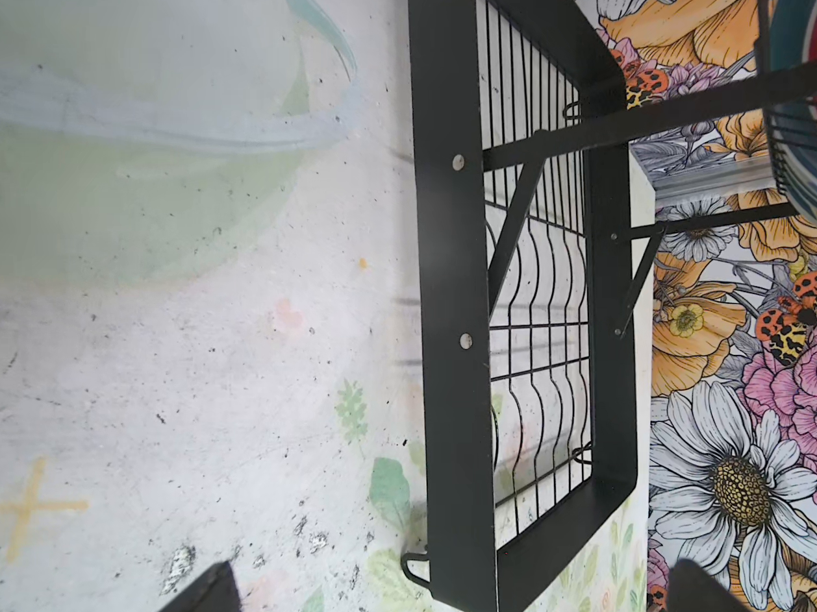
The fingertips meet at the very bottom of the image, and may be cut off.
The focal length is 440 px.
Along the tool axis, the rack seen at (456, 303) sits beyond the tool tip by 17.2 cm.
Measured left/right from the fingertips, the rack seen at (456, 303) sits 0.3 cm to the right.
